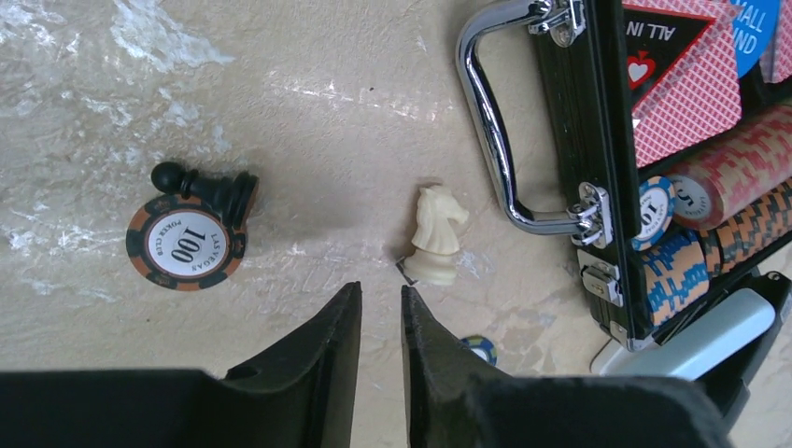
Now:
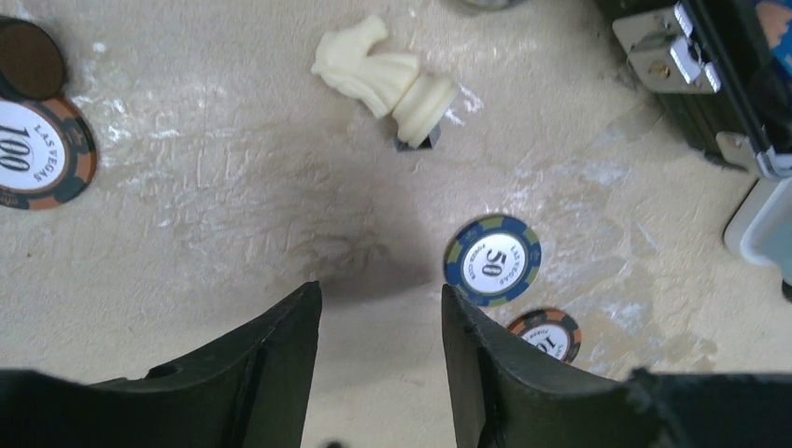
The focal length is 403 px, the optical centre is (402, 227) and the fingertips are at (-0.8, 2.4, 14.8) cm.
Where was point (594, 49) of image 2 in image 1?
[559, 250]
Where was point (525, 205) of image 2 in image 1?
[496, 332]
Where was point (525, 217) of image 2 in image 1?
[493, 339]
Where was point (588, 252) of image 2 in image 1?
[520, 365]
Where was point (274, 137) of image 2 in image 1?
[366, 267]
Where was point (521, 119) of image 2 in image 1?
[511, 282]
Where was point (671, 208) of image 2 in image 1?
[570, 344]
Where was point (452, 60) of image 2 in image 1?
[487, 242]
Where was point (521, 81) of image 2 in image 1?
[518, 261]
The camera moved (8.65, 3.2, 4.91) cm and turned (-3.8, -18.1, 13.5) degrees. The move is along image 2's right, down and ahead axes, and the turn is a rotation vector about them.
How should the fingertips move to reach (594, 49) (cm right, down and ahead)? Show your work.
In image 1: (559, 250)
Lens distortion: small
With the camera's turn undone = (559, 250) rotated by (3.8, 18.1, -13.5) degrees = (730, 163)
Parallax in x = 730 - 594 = 136 px
Pixels from centre = 730 - 402 = 328 px
Depth = (focal length * move right - pixels from centre * move ahead) / parallax = (403 * 8.65 - 328 * 4.91) / 136 = (3485.95 - 1610.48) / 136 = 1875.47 / 136 = 13.8 cm
Right of the camera ≈ 6.7 cm
Down from the camera ≈ -6.2 cm
From the fingertips = (right, down, depth) - fingertips = (6.7, -6.2, 13.8) - (-0.8, 2.4, 14.8) = (7.5, -8.6, -1.0) cm
Would the fingertips close on that exact spot? no
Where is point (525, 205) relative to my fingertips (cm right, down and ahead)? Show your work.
In image 1: (496, 332)
Lens distortion: small
With the camera's turn undone = (496, 332) rotated by (3.8, 18.1, -13.5) degrees = (666, 273)
Parallax in x = 666 - 525 = 141 px
Pixels from centre = 666 - 402 = 264 px
Depth = (focal length * move right - pixels from centre * move ahead) / parallax = (403 * 8.65 - 264 * 4.91) / 141 = (3485.95 - 1296.24) / 141 = 2189.71 / 141 = 15.5 cm
Right of the camera = (x - centre x) * depth / focal length = (525 - 402) * 15.5 / 403 = 4.7 cm
Down from the camera = (y - centre y) * depth / focal length = (205 - 227) * 15.5 / 403 = -0.8 cm
From the fingertips = (right, down, depth) - fingertips = (4.7, -0.8, 15.5) - (-0.8, 2.4, 14.8) = (5.5, -3.2, 0.7) cm
Would the fingertips close on that exact spot? no
